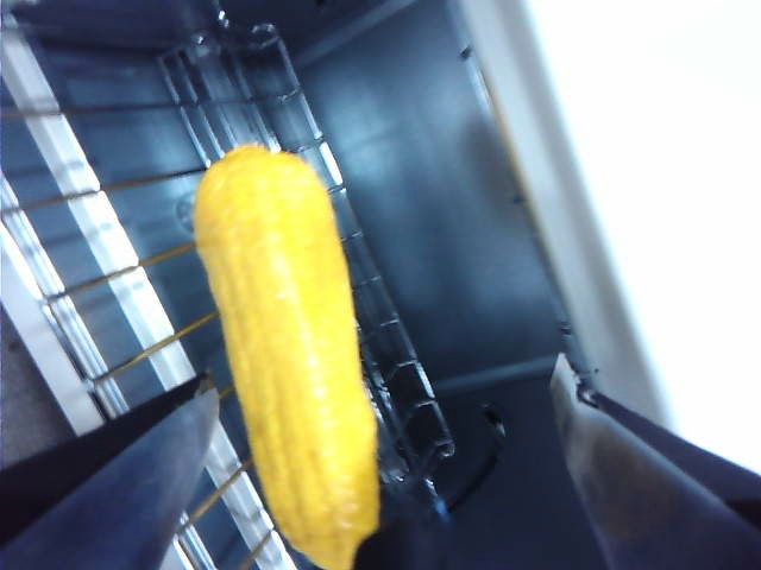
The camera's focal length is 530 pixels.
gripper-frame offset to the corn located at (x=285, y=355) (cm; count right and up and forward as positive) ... [-2.5, +0.8, +0.1]
